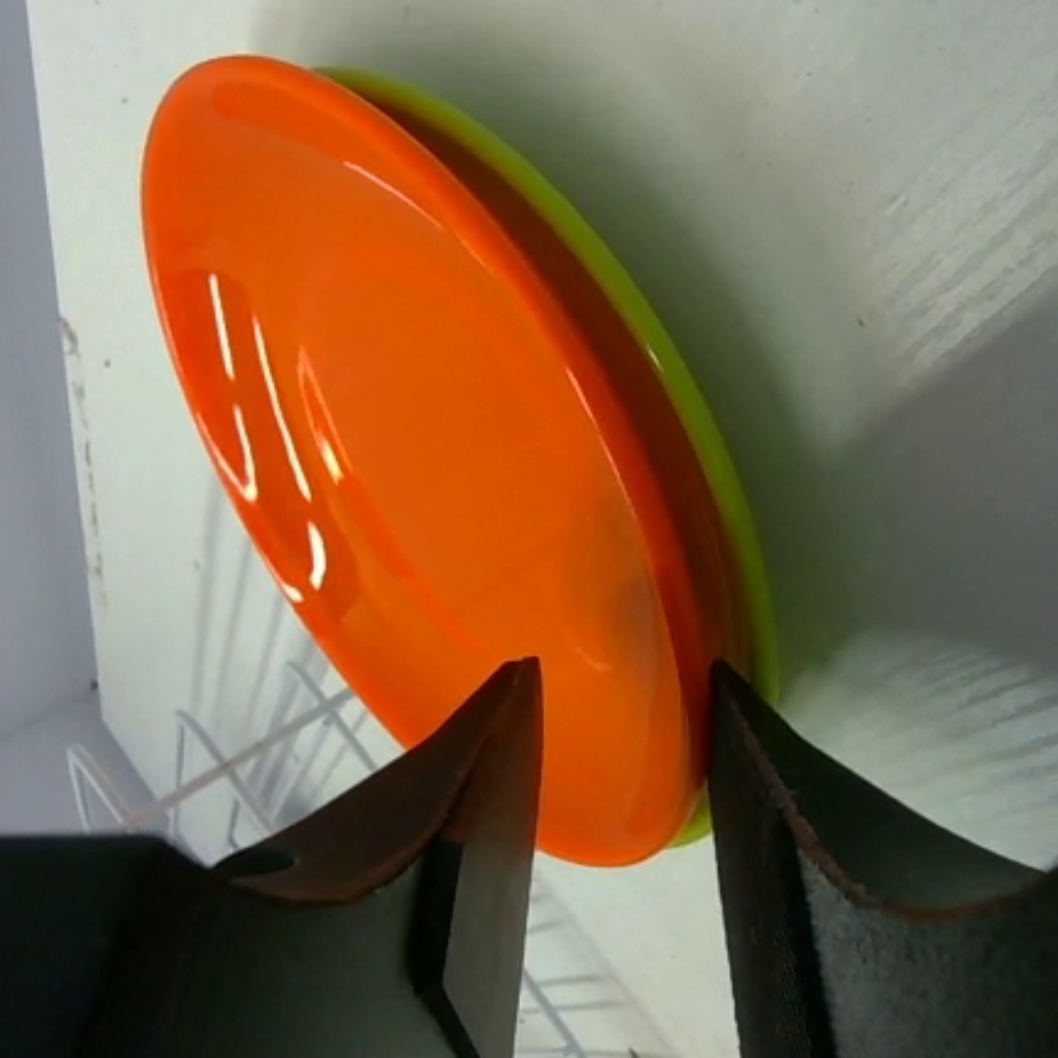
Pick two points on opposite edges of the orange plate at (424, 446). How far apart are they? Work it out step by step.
Physical span ≈ 14.5 cm
Edges: (210, 62), (650, 854)
Span in pixels = sqrt((650 - 210)^2 + (854 - 62)^2) = 906 px
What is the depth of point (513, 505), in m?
0.18
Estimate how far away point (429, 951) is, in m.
0.07
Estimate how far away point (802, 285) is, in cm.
12.2
